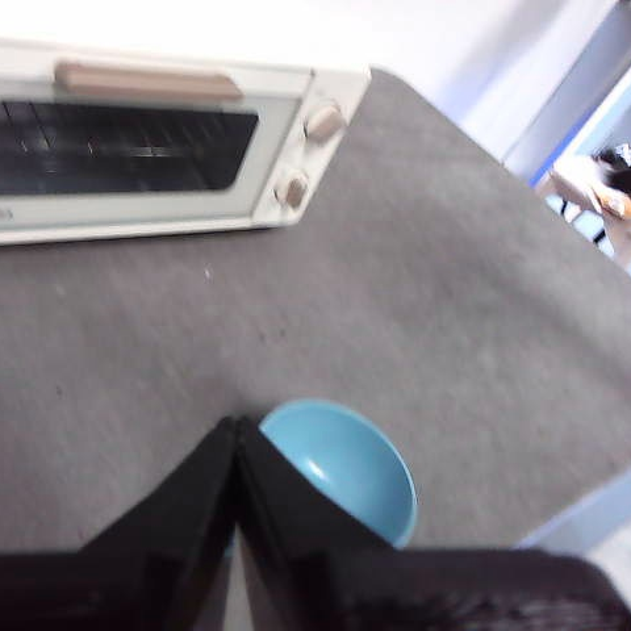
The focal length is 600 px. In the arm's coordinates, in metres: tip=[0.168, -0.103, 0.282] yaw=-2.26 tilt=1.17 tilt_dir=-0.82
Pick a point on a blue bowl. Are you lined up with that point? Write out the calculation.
Blue bowl: pixel (350, 460)
Going straight down, the gripper lands: below the image
Offset right in the image ≈ 0.174 m
Offset up in the image ≈ 0.182 m
Image right, in the arm's axes = (cos(yaw), sin(yaw)) = (cos(-2.26), sin(-2.26)) = (-0.636, -0.772)
Image up, in the arm's axes = (-sin(yaw), cos(yaw)) = (0.772, -0.636)
Move = offset right × image right + offset up × image up = 0.174 × (-0.636, -0.772) + 0.182 × (0.772, -0.636) = (0.030, -0.250) m
Target = tip + move = (0.168, -0.103) + (0.030, -0.250) = (0.198, -0.353) m
Length of the move = √(0.030² + (-0.250)²) = 0.252 m
Lined up (within 0.02 m)? 0.252 ≥ 0.02, so no
